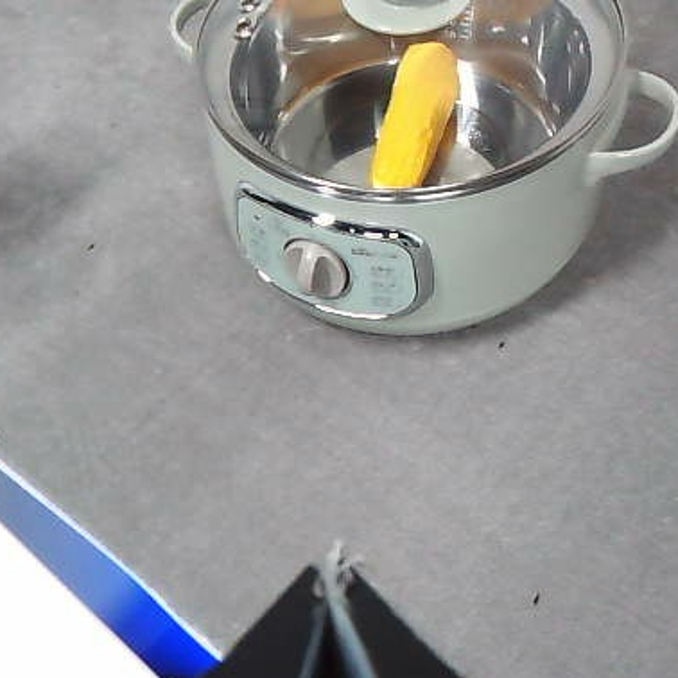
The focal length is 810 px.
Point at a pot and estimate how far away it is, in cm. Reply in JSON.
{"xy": [404, 234], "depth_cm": 40.0}
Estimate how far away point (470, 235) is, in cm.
41.1
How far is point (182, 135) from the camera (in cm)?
61.2
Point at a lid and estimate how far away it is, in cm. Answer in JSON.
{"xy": [286, 74], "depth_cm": 49.7}
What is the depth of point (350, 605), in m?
0.113
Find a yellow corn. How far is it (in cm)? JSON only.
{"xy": [415, 115], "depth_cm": 49.2}
